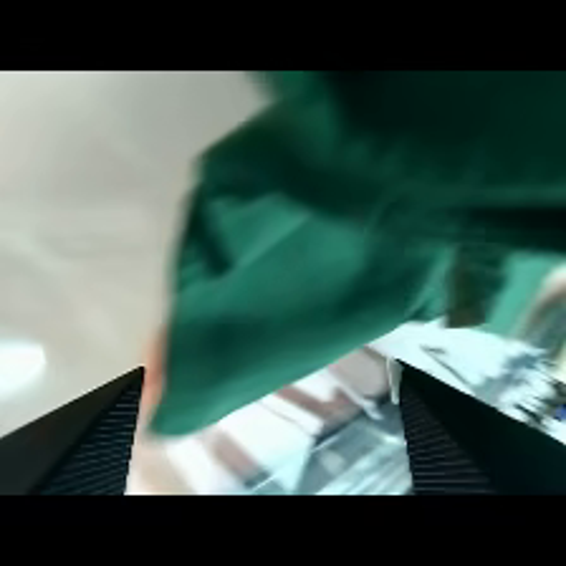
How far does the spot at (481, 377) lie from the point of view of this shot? 665 millimetres.
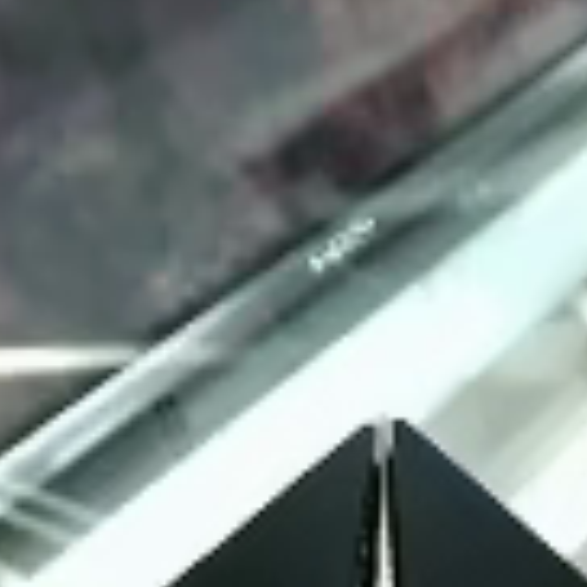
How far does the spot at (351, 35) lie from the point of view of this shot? 464 millimetres.
